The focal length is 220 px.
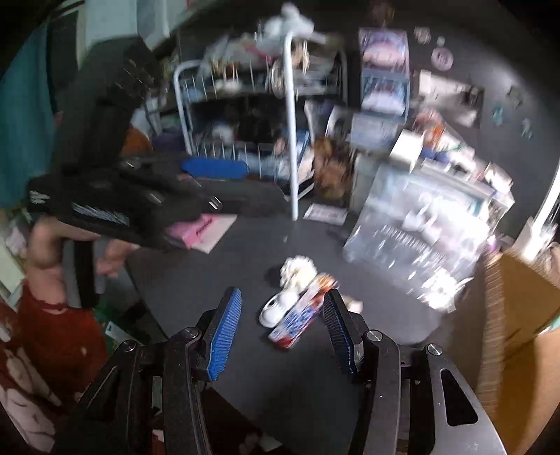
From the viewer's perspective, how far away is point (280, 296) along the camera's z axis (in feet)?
0.942

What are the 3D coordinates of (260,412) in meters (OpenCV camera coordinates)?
(-0.021, 0.192, 0.181)

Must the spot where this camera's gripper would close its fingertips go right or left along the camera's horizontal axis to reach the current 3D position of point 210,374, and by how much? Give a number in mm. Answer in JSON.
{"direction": "left", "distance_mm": 27}

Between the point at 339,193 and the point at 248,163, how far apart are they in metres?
0.207

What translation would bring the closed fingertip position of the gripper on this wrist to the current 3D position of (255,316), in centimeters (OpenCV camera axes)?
(-3.4, 7.0, 15.2)

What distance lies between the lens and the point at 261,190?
0.401 feet

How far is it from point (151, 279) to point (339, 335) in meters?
0.363

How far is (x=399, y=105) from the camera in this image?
0.277 meters

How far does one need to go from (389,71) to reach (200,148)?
0.494m

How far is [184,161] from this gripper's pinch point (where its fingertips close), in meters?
0.147

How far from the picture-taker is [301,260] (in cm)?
31.0

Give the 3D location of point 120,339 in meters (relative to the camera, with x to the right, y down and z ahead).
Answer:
(-0.609, 0.385, 0.589)

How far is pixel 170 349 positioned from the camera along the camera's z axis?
2.61 inches

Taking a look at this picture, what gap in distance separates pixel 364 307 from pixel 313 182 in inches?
11.83

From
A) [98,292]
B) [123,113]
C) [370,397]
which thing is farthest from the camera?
[98,292]

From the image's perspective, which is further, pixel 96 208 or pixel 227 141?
pixel 227 141

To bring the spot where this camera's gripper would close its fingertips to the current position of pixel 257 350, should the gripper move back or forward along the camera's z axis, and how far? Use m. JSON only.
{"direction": "forward", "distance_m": 0.113}

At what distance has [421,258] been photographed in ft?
0.952

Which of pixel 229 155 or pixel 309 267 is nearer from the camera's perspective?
pixel 309 267

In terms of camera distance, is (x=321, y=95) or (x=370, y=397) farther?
(x=321, y=95)

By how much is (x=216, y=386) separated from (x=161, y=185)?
0.231 m

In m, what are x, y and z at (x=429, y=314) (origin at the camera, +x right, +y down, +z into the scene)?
(0.223, 0.112, 0.249)

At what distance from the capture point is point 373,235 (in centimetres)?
33.2

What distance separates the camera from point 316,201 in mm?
486

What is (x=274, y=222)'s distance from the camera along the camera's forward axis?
44.0 centimetres

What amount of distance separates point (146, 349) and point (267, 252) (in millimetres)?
307

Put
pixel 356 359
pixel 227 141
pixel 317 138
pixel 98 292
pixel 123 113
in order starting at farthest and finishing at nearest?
pixel 227 141
pixel 317 138
pixel 98 292
pixel 123 113
pixel 356 359
